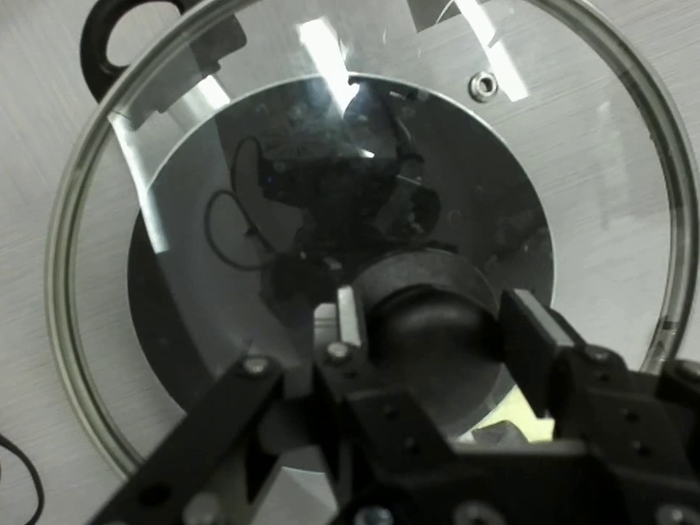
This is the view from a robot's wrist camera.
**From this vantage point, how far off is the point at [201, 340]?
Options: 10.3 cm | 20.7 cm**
20.7 cm

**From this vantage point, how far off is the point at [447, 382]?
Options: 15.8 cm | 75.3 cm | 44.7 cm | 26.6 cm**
15.8 cm

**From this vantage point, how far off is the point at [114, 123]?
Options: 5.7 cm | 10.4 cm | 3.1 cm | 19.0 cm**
19.0 cm

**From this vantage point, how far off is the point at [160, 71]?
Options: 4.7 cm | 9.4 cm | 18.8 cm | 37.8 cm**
18.8 cm

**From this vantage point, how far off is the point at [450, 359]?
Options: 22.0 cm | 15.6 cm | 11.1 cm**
15.6 cm

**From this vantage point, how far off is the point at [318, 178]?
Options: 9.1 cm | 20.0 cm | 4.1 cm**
20.0 cm

